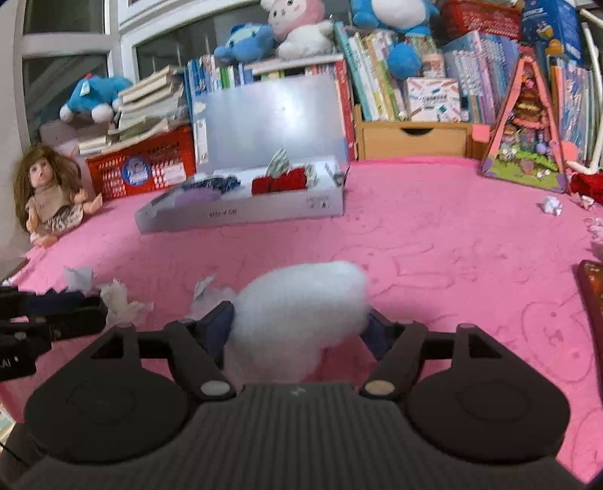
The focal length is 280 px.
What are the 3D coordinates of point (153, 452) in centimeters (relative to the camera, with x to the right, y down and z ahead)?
(-2.5, 3.8, 3.4)

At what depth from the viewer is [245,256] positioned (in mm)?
278

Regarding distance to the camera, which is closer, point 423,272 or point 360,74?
point 423,272

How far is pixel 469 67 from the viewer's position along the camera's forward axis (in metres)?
0.44

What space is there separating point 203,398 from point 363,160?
57.9cm

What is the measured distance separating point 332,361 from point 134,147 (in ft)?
2.28

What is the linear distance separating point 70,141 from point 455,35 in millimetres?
1079

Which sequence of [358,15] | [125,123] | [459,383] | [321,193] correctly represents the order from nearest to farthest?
[459,383] < [321,193] < [358,15] < [125,123]

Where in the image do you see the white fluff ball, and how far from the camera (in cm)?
(301, 301), 11.8 cm

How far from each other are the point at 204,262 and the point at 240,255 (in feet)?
0.13

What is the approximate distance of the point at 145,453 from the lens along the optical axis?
33mm

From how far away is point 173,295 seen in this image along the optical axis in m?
0.23

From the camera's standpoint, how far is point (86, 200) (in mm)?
511

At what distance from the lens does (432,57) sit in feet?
1.50

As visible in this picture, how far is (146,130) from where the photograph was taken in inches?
22.12

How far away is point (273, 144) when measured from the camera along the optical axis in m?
0.55

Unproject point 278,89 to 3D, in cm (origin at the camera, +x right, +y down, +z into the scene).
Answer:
(-4.1, -31.9, 53.6)

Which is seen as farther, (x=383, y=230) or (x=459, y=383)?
(x=383, y=230)
